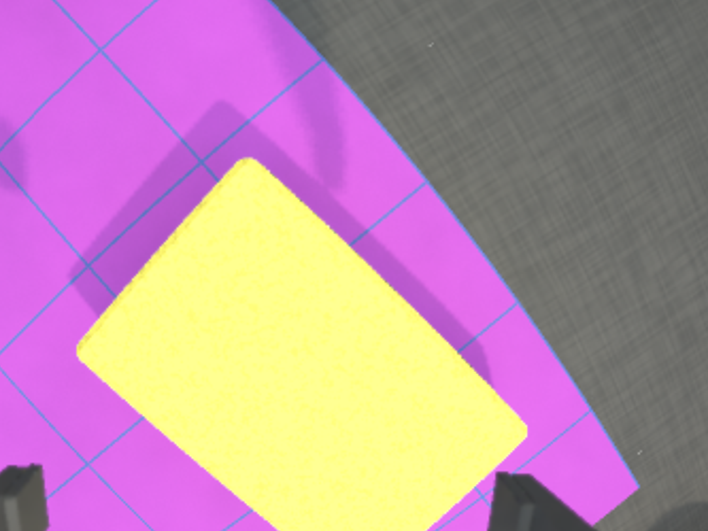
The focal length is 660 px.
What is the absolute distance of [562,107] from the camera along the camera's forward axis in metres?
0.210

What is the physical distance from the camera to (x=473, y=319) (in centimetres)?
21.5

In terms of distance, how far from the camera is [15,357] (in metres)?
0.202

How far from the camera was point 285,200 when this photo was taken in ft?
0.557

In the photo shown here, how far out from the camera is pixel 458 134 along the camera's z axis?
8.19 inches

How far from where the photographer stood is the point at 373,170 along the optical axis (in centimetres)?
20.6

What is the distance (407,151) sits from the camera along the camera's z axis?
20.7cm

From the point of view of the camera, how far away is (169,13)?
0.194m
